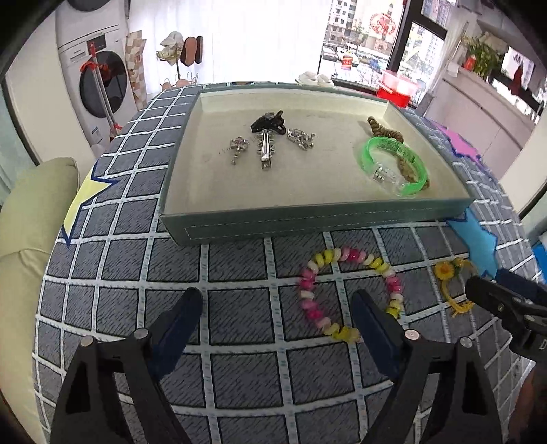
From the camera's point of view, is the silver clip at (265,150) more than 10 cm away? Write 1 for yes and 0 for no.
=> 1
From the camera's point of view, is the surface at (365,89) more than 60 cm away? Write 1 for yes and 0 for no.
=> 1
From the camera's point of view, is the grey-green tray at (308,219) more than 20 cm away? Write 1 for yes and 0 for no.
=> 0
From the camera's point of view, is the black hair clip at (268,123) more than 43 cm away? Write 1 for yes and 0 for no.
=> 0
From the camera's point of view, is the surface at (116,272) more than 20 cm away? Write 1 for yes and 0 for no.
=> 0
